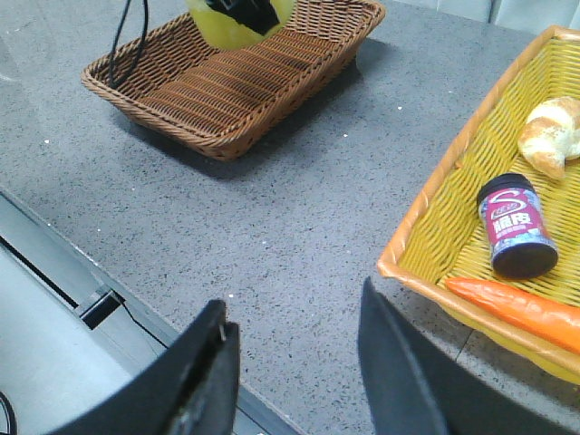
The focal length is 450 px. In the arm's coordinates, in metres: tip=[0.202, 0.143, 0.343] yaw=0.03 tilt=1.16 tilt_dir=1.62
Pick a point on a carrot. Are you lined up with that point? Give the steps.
Carrot: at (555, 321)
Where the gripper would land, going straight down: below the image
Offset right in the image ~ 0.169 m
Offset up in the image ~ 0.105 m
Image right, in the arm's axes = (cos(yaw), sin(yaw)) = (cos(0.03), sin(0.03)) = (1.000, 0.030)
Image up, in the arm's axes = (-sin(yaw), cos(yaw)) = (-0.030, 1.000)
Move = offset right * image right + offset up * image up = 0.169 * (1.000, 0.030) + 0.105 * (-0.030, 1.000) = (0.166, 0.110) m
Target = tip + move = (0.202, 0.143) + (0.166, 0.110) = (0.368, 0.253) m
Length of the move = sqrt(0.166**2 + 0.110**2) = 0.199 m
Lined up (within 0.02 m)? 0.199 >= 0.02, so no
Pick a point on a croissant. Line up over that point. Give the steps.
Croissant: at (548, 142)
Where the gripper would land, going straight down: below the image
Offset right in the image ~ 0.234 m
Offset up in the image ~ 0.282 m
Image right, in the arm's axes = (cos(yaw), sin(yaw)) = (cos(0.03), sin(0.03)) = (1.000, 0.030)
Image up, in the arm's axes = (-sin(yaw), cos(yaw)) = (-0.030, 1.000)
Move = offset right * image right + offset up * image up = 0.234 * (1.000, 0.030) + 0.282 * (-0.030, 1.000) = (0.226, 0.289) m
Target = tip + move = (0.202, 0.143) + (0.226, 0.289) = (0.428, 0.432) m
Length of the move = sqrt(0.226**2 + 0.289**2) = 0.367 m
Lined up before moving (within 0.02 m)? 0.367 >= 0.02, so no
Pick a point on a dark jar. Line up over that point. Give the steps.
Dark jar: at (524, 253)
Where the gripper would land, going straight down: below the image
Offset right in the image ~ 0.166 m
Offset up in the image ~ 0.158 m
Image right, in the arm's axes = (cos(yaw), sin(yaw)) = (cos(0.03), sin(0.03)) = (1.000, 0.030)
Image up, in the arm's axes = (-sin(yaw), cos(yaw)) = (-0.030, 1.000)
Move = offset right * image right + offset up * image up = 0.166 * (1.000, 0.030) + 0.158 * (-0.030, 1.000) = (0.161, 0.163) m
Target = tip + move = (0.202, 0.143) + (0.161, 0.163) = (0.363, 0.306) m
Length of the move = sqrt(0.161**2 + 0.163**2) = 0.229 m
Lined up before moving (within 0.02 m)? 0.229 >= 0.02, so no
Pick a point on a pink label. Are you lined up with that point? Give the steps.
Pink label: at (510, 210)
Where the gripper would land, going straight down: below the image
Offset right in the image ~ 0.166 m
Offset up in the image ~ 0.194 m
Image right, in the arm's axes = (cos(yaw), sin(yaw)) = (cos(0.03), sin(0.03)) = (1.000, 0.030)
Image up, in the arm's axes = (-sin(yaw), cos(yaw)) = (-0.030, 1.000)
Move = offset right * image right + offset up * image up = 0.166 * (1.000, 0.030) + 0.194 * (-0.030, 1.000) = (0.160, 0.199) m
Target = tip + move = (0.202, 0.143) + (0.160, 0.199) = (0.362, 0.342) m
Length of the move = sqrt(0.160**2 + 0.199**2) = 0.255 m
Lined up (within 0.02 m)? 0.255 >= 0.02, so no
